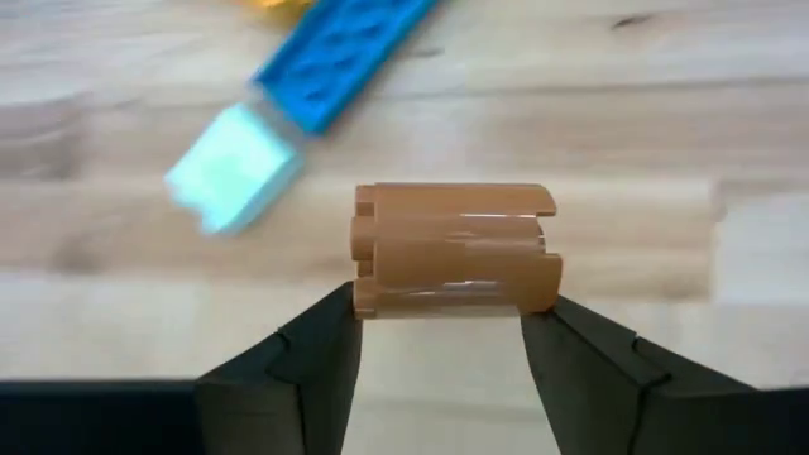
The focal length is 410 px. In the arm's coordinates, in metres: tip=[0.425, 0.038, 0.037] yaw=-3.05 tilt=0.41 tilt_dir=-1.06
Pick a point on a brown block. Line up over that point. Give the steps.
Brown block: pixel (456, 248)
Where the gripper would land: (444, 298)
Gap right in the picture ≈ 0.005 m
Gap up in the picture ≈ 0.015 m
Picture right, in the arm's axes = (cos(yaw), sin(yaw)) = (cos(-3.05), sin(-3.05)) = (-0.996, -0.091)
Picture up, in the arm's axes = (-sin(yaw), cos(yaw)) = (0.091, -0.996)
Move = gap right × picture right + gap up × picture up = 0.005 × (-0.996, -0.091) + 0.015 × (0.091, -0.996) = (-0.004, -0.015) m
New position = tip + move = (0.425, 0.038) + (-0.004, -0.015) = (0.421, 0.023) m
Distance to move = √((-0.004)² + (-0.015)²) = 0.016 m
Lined up already (within 0.02 m)? 0.016 < 0.02, so yes
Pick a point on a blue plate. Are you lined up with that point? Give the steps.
Blue plate: pixel (344, 57)
Where the gripper would land: (444, 298)
Gap right in the picture ≈ -0.040 m
Gap up in the picture ≈ 0.083 m
Picture right, in the arm's axes = (cos(yaw), sin(yaw)) = (cos(-3.05), sin(-3.05)) = (-0.996, -0.091)
Picture up, in the arm's axes = (-sin(yaw), cos(yaw)) = (0.091, -0.996)
Move = gap right × picture right + gap up × picture up = -0.040 × (-0.996, -0.091) + 0.083 × (0.091, -0.996) = (0.047, -0.079) m
New position = tip + move = (0.425, 0.038) + (0.047, -0.079) = (0.472, -0.041) m
Distance to move = √(0.047² + (-0.079)²) = 0.092 m
Lined up (within 0.02 m)? 0.092 ≥ 0.02, so no
